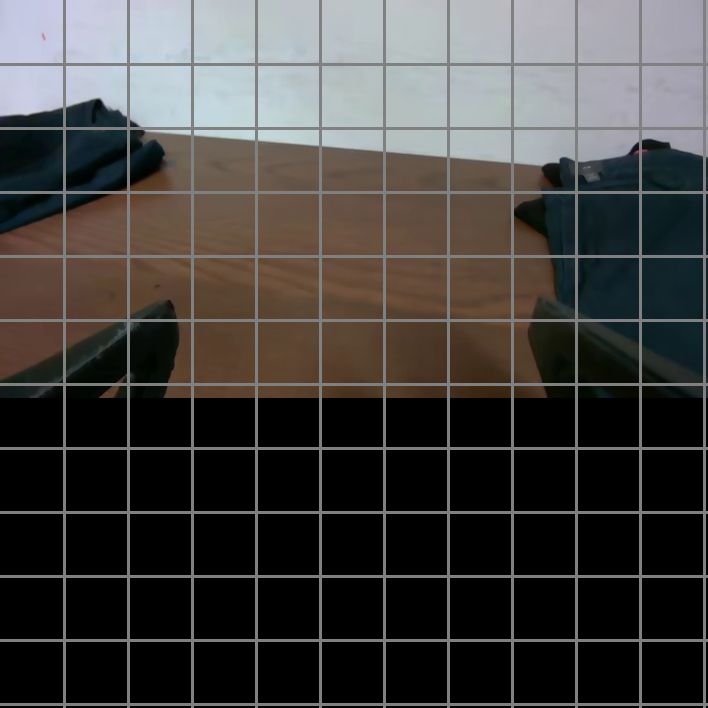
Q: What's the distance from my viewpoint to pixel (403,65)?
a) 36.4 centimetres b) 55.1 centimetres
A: b
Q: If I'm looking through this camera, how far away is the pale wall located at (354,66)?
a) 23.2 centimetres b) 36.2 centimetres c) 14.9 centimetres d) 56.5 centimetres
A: d
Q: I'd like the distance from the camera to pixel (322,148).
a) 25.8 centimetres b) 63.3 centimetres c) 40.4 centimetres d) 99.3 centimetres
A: b
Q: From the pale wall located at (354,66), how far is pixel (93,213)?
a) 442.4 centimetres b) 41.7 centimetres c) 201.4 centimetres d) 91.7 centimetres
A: b
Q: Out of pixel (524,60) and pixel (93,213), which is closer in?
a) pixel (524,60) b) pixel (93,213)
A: b
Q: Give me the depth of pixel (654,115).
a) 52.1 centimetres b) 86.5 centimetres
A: a
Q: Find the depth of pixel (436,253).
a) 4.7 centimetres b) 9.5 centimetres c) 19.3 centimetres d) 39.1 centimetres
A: d
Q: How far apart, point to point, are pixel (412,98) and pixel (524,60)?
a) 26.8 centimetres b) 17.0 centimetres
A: b
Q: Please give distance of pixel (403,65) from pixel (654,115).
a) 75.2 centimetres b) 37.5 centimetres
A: b
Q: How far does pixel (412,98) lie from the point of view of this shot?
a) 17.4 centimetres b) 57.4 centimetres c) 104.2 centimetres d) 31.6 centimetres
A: b
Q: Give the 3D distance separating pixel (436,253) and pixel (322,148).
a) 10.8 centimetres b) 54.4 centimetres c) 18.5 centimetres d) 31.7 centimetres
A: d
